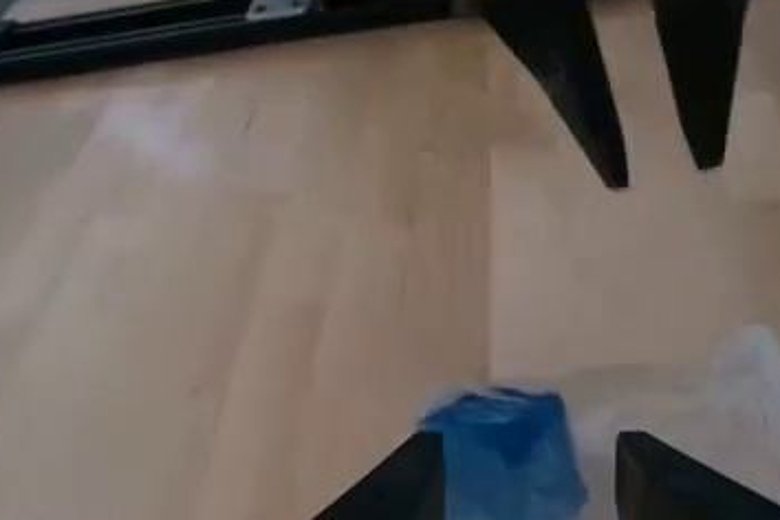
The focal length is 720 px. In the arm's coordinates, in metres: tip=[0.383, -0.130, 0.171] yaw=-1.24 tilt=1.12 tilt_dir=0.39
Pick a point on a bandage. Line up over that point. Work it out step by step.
Bandage: at (501, 463)
Where the gripper would land: below the picture
Offset right in the picture ≈ -0.012 m
Offset up in the picture ≈ 0.079 m
Picture right, in the arm's axes = (cos(yaw), sin(yaw)) = (cos(-1.24), sin(-1.24)) = (0.325, -0.946)
Picture up, in the arm's axes = (-sin(yaw), cos(yaw)) = (0.946, 0.325)
Move = offset right · picture right + offset up · picture up = -0.012 · (0.325, -0.946) + 0.079 · (0.946, 0.325) = (0.071, 0.037) m
Target = tip + move = (0.383, -0.130) + (0.071, 0.037) = (0.454, -0.093) m
Length of the move = √(0.071² + 0.037²) = 0.080 m
Already lined up (within 0.02 m)? 0.080 ≥ 0.02, so no
